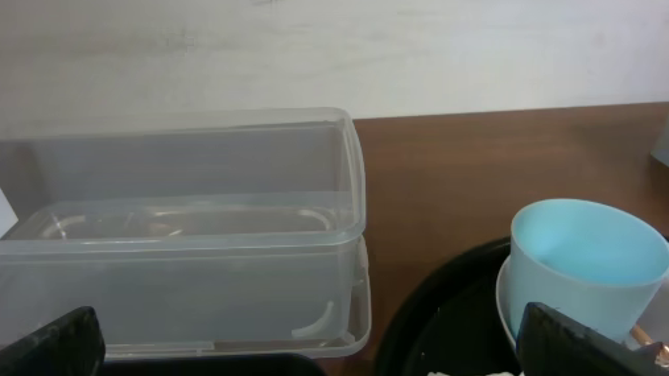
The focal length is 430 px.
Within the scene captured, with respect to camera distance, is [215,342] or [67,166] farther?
[67,166]

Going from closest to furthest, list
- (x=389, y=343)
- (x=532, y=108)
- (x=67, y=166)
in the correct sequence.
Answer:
(x=389, y=343)
(x=67, y=166)
(x=532, y=108)

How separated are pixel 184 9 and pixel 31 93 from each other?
252mm

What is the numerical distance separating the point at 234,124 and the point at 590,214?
0.29 m

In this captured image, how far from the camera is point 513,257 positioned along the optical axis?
0.854 ft

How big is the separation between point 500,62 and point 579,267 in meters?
0.40

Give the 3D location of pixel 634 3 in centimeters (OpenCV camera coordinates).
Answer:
(39.8, -24.6, 57.9)

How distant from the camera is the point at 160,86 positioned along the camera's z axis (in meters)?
0.58

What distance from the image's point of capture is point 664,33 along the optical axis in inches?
23.83

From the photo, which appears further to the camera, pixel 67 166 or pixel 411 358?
pixel 67 166

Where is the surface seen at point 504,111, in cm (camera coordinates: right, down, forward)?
(25.2, -11.4, 64.5)

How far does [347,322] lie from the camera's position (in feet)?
0.96

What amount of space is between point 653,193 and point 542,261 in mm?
258

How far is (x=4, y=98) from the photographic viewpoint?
57.0 cm

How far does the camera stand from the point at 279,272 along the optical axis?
252 mm

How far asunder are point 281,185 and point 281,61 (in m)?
0.23

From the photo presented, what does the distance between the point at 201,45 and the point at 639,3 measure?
1.926 feet

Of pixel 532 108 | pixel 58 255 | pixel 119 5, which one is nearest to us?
pixel 58 255

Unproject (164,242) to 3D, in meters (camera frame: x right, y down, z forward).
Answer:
(-0.095, 0.030, 0.235)

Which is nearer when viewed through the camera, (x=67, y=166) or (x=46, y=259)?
(x=46, y=259)

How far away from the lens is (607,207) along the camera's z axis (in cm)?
26.4

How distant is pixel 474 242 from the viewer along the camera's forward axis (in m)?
0.39

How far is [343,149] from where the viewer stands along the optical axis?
35.3 cm
